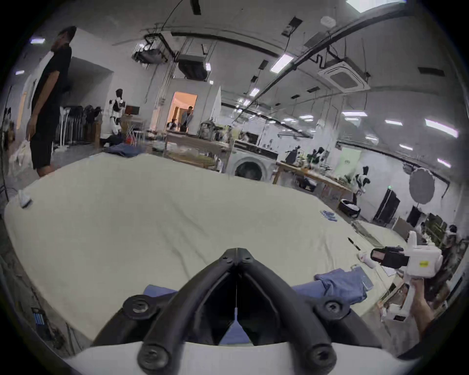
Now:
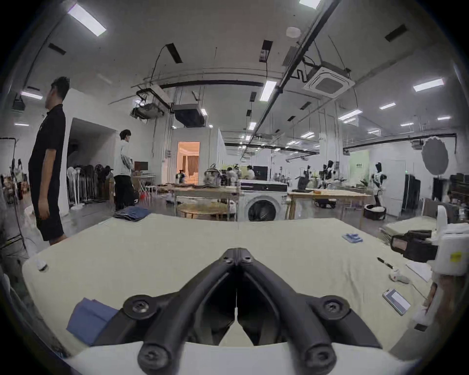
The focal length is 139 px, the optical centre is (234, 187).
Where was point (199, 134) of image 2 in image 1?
[198, 88]
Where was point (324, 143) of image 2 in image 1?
[320, 130]
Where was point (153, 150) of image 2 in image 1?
[147, 96]
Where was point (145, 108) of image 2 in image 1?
[149, 52]
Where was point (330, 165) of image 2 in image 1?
[320, 152]
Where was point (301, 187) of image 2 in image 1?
[289, 161]
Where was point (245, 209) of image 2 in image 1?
[234, 166]
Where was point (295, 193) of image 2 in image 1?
[283, 164]
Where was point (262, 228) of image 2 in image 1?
[251, 184]
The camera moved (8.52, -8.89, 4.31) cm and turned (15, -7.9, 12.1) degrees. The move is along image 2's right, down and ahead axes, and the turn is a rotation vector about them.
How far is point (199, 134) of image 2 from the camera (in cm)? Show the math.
Same point in image 1: (198, 88)
Lens distortion: too large to triangulate
Depth ≈ 635.9 cm
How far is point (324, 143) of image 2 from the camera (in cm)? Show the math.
Same point in image 1: (320, 130)
Lens distortion: too large to triangulate
Depth ≈ 596.0 cm
